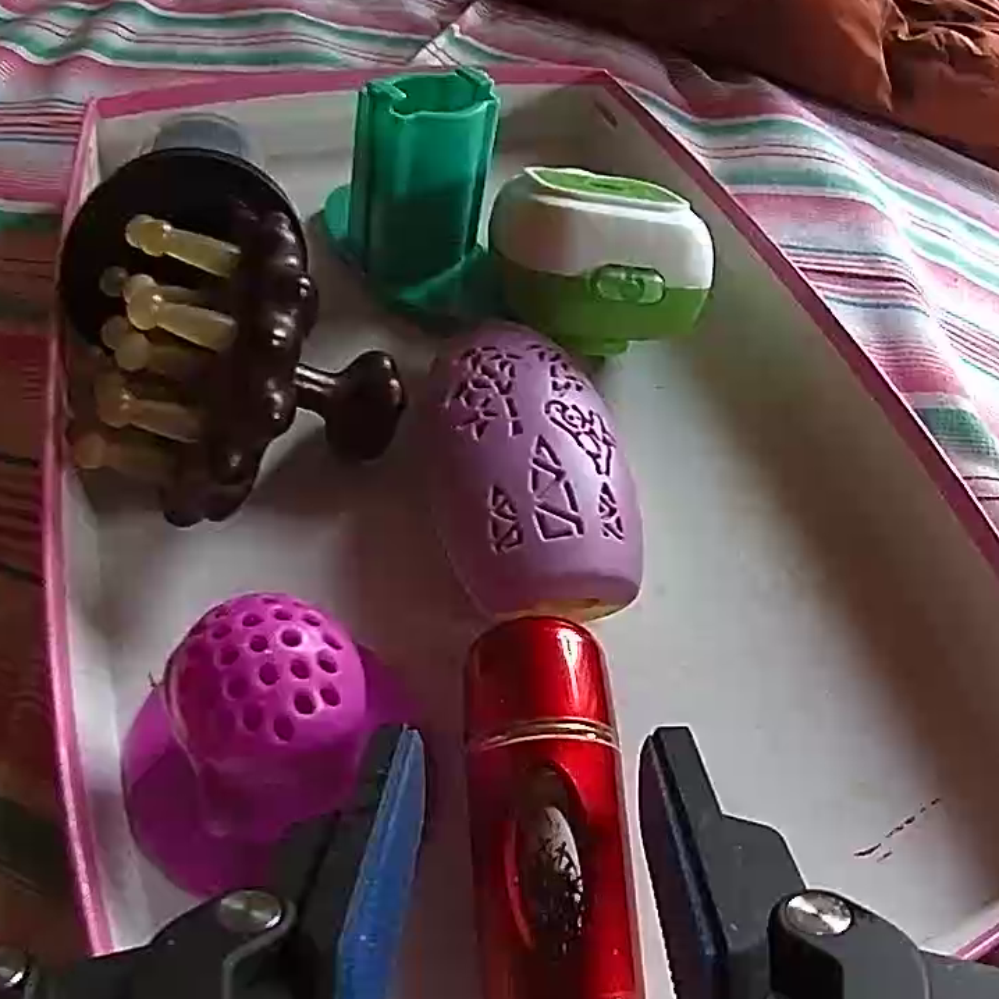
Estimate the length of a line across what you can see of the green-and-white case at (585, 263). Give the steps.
True span ≈ 5.3 cm
Edges: (489, 246), (711, 287)
Span in pixels = √((711 - 489)² + (287 - 246)²) = 226 px
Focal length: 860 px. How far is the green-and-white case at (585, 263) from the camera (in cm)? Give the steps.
Distance from the camera = focal length × true span / span in pixels = 860 × 5.3 / 226 = 20.2 cm
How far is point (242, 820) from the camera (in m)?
0.120
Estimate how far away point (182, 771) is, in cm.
14.0
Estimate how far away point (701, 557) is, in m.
0.193
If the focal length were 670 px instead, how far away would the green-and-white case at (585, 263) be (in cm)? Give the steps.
Distance from the camera = focal length × true span / span in pixels = 670 × 5.3 / 226 = 15.7 cm
